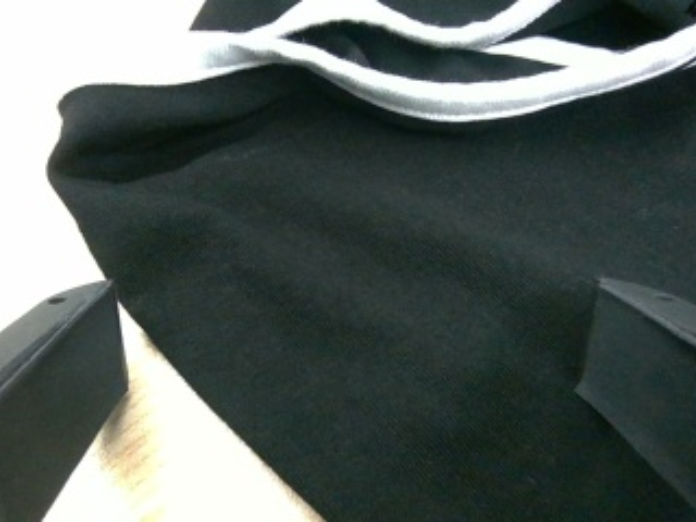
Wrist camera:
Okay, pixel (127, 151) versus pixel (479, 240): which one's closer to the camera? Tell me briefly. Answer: Depth-wise, of pixel (127, 151) and pixel (479, 240), the nearer is pixel (479, 240).
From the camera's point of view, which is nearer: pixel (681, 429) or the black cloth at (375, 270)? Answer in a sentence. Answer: In this photo, of pixel (681, 429) and the black cloth at (375, 270), the one closer to the camera is pixel (681, 429).
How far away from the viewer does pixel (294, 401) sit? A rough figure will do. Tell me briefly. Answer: The camera sees pixel (294, 401) at a depth of 9 centimeters.
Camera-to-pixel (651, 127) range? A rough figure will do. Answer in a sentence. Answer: The estimated depth of pixel (651, 127) from the camera is 13 centimeters.
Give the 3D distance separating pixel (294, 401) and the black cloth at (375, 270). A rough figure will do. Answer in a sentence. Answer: The distance separating pixel (294, 401) and the black cloth at (375, 270) is roughly 3 centimeters.
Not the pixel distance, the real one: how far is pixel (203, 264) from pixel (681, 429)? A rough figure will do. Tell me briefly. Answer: From pixel (203, 264) to pixel (681, 429) it is 9 centimeters.
